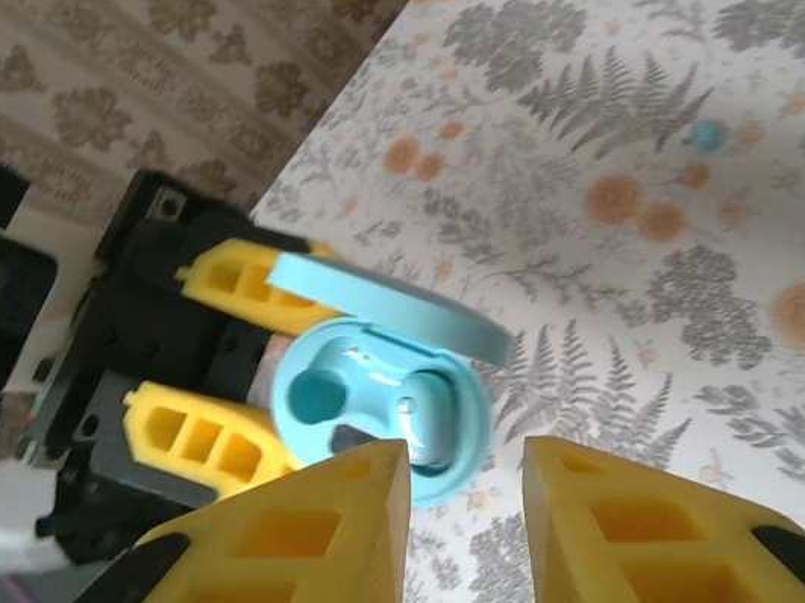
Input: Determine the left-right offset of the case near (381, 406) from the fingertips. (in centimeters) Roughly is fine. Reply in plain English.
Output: That's 2 centimetres left.
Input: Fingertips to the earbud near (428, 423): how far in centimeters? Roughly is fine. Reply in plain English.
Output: Distance is 5 centimetres.
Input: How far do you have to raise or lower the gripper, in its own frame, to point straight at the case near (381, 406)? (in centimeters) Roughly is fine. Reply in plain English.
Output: Move 3 centimetres down.
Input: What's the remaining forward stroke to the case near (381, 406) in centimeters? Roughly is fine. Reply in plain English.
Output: Close to 5 centimetres.
